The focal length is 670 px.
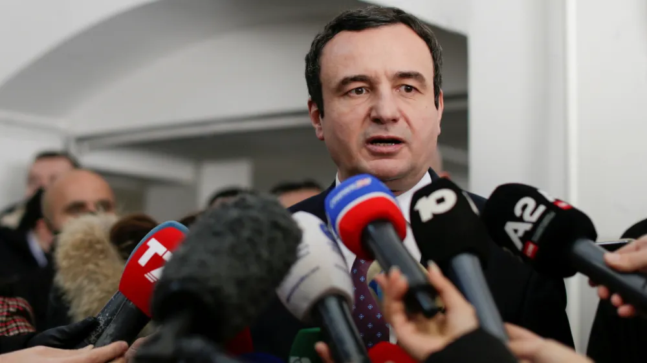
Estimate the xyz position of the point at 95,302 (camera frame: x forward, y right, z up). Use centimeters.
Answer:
(131, -45, -24)

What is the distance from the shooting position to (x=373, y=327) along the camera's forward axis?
0.87 m

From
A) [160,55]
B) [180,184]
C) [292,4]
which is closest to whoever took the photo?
[292,4]

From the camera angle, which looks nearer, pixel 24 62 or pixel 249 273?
pixel 249 273

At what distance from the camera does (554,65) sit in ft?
5.37

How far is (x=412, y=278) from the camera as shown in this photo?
61 centimetres

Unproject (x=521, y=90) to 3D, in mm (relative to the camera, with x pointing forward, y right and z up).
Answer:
(1715, 508, 234)

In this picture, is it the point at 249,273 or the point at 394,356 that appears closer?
the point at 249,273

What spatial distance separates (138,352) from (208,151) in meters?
3.64

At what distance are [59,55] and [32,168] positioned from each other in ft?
1.72

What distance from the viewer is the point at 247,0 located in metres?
2.64

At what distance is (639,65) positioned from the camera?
153 cm

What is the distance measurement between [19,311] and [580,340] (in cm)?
121

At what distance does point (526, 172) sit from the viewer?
5.56 feet

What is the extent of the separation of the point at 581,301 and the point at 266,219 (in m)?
1.20

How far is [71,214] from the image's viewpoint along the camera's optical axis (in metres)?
2.12

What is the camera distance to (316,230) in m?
0.75

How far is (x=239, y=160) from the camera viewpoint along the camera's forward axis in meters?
4.27

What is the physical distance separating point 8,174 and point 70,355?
272 centimetres

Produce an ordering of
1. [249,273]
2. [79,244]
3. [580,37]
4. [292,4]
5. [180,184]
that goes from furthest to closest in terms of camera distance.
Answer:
[180,184], [292,4], [580,37], [79,244], [249,273]

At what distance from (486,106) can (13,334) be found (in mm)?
1237

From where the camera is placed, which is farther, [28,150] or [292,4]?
[28,150]

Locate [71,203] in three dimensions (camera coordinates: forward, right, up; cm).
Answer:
(212, -80, -7)
